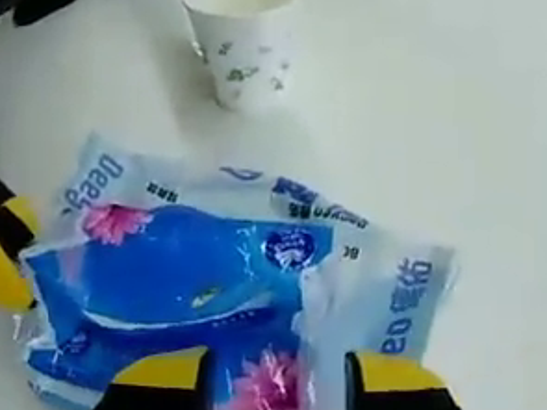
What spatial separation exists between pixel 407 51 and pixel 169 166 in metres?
0.212

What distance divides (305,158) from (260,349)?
0.401 feet

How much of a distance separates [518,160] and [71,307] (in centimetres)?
27.1

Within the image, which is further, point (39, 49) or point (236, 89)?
point (39, 49)

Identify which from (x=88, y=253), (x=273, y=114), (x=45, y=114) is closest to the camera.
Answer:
(x=88, y=253)

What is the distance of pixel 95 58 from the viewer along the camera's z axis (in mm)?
322

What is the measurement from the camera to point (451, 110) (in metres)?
0.250

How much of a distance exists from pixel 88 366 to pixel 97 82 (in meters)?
0.240

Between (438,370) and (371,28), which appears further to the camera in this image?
(371,28)

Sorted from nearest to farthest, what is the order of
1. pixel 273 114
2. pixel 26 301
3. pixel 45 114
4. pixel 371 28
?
pixel 26 301
pixel 273 114
pixel 45 114
pixel 371 28

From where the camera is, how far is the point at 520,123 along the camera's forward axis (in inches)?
9.48

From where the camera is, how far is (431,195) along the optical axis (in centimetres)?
21.3

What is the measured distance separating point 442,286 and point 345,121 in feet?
0.433

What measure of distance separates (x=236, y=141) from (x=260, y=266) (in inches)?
3.91

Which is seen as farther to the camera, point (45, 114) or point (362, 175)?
point (45, 114)

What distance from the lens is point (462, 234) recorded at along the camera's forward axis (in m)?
0.197

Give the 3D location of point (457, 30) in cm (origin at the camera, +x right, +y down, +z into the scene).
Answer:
(17.2, -16.0, 31.1)

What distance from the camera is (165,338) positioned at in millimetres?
147

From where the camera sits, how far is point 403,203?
0.692 ft

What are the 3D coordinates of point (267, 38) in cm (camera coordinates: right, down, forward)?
(-0.3, -9.3, 20.5)

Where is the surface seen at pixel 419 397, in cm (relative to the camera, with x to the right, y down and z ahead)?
(3.6, 4.9, 8.5)

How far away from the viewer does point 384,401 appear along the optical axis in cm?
8.6

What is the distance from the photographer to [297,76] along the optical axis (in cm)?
27.8
